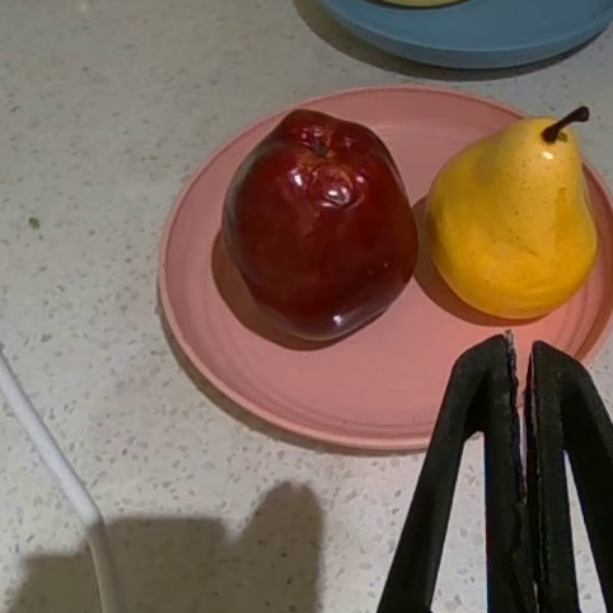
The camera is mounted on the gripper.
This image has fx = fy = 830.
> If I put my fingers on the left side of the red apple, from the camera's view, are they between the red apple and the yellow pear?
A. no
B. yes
A.
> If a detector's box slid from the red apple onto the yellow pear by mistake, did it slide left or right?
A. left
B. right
B.
